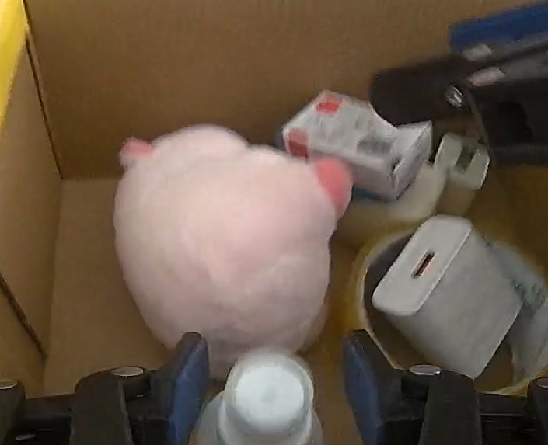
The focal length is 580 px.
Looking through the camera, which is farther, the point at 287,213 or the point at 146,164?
the point at 146,164

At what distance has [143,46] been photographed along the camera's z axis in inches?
8.55

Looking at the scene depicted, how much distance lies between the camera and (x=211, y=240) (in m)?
0.18

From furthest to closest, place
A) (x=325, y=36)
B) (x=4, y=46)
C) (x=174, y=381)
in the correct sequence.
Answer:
1. (x=325, y=36)
2. (x=4, y=46)
3. (x=174, y=381)

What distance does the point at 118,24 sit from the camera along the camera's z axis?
208mm

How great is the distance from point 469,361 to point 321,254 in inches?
2.96

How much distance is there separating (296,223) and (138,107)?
0.326 ft

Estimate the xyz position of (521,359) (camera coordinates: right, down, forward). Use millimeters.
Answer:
(102, 57, 220)

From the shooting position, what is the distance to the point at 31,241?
208 millimetres

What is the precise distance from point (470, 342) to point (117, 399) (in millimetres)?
157

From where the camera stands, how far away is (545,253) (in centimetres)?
25.3

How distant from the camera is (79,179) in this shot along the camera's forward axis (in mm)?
271

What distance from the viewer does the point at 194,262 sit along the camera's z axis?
17.5cm

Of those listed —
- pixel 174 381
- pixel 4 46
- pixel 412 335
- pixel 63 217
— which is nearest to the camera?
pixel 174 381

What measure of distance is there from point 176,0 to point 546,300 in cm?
18.6

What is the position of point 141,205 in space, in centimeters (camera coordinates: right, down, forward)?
(-4.5, -0.6, 19.5)

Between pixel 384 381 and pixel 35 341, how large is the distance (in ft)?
0.51

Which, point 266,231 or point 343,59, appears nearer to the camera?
point 266,231

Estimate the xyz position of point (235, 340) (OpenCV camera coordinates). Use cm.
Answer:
(-1.2, 3.7, 18.0)

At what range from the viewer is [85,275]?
24.5cm

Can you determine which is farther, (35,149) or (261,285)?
(35,149)

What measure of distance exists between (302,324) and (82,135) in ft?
0.44

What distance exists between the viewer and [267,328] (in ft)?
0.59
